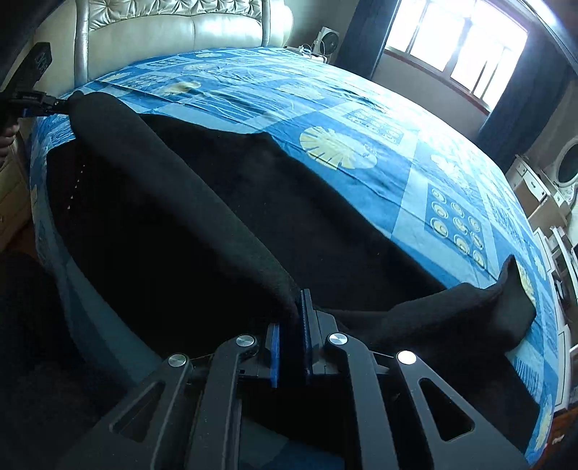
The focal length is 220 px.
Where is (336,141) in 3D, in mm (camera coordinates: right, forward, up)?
(70, 326, 161)

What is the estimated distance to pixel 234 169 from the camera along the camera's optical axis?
0.672 ft

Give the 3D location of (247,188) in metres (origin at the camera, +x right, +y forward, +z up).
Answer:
(-0.040, 0.195, 0.049)

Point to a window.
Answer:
(451, 39)

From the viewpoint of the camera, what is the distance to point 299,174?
217 millimetres

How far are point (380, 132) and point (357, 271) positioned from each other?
1.338 feet

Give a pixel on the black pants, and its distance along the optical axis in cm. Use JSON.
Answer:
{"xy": [202, 231], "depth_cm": 10.0}

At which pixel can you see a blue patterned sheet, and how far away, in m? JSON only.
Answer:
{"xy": [397, 173], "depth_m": 0.318}

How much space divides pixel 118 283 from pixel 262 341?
0.11 m

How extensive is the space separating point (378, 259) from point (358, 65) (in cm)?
302.7

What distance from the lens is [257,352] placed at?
0.07 metres

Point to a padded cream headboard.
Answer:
(180, 28)

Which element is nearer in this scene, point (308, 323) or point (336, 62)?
point (308, 323)

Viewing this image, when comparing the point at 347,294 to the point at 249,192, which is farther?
the point at 249,192

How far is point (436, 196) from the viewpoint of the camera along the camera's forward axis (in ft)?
1.03

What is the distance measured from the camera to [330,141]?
1.058 feet

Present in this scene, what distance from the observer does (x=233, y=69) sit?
0.57 meters

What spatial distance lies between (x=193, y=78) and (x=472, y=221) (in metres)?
0.76

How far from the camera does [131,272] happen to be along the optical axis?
11.4 cm

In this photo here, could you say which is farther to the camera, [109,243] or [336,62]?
[336,62]

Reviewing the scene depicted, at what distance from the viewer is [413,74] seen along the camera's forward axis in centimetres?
184.6
